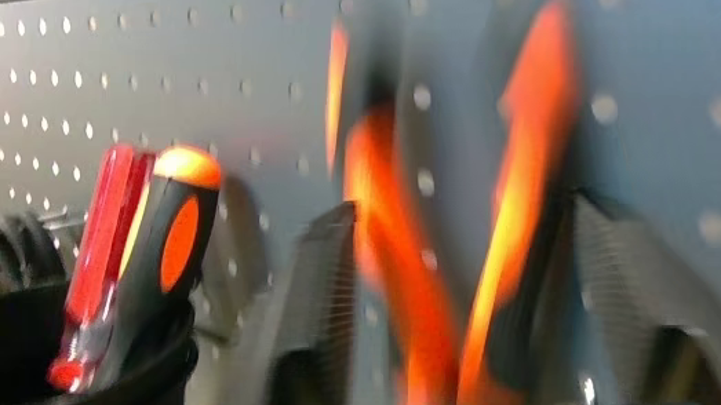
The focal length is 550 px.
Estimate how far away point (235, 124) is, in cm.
19.5
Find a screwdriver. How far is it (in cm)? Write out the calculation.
Location: (152, 212)
Edges: (108, 384), (168, 149)
Size in the image = √((168 − 108)² + (384 − 149)²) = 243 px
True size ≈ 7.4 cm
Distance from the camera = focal length × true size / size in the image = 550 × 7.4 / 243 = 16.7 cm
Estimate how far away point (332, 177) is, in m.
0.17
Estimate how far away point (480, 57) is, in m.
0.14
